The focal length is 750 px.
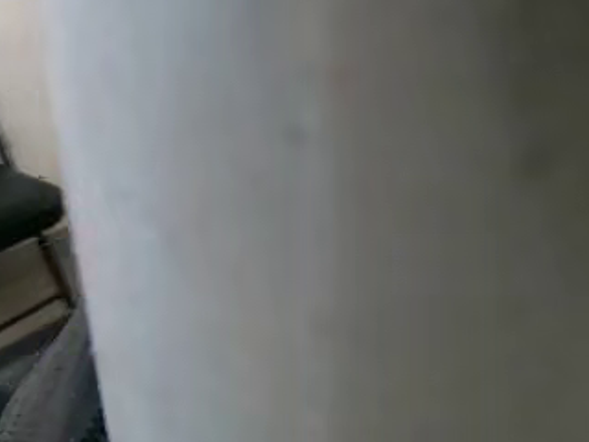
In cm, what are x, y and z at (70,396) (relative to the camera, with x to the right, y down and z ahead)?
(-2.0, 1.6, 6.9)

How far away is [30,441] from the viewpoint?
66 millimetres

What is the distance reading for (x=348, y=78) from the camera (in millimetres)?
50

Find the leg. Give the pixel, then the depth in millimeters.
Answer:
[440,131], 50 millimeters

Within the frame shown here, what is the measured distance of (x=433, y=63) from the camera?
4.9 cm

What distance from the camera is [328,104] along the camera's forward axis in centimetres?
5.0

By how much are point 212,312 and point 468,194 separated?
0.071 ft

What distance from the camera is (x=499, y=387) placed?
0.189 feet

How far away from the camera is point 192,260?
0.058 metres

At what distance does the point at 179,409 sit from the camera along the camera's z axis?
0.063m

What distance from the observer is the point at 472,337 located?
0.183ft

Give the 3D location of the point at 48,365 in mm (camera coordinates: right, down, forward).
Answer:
(-24, 14, 72)
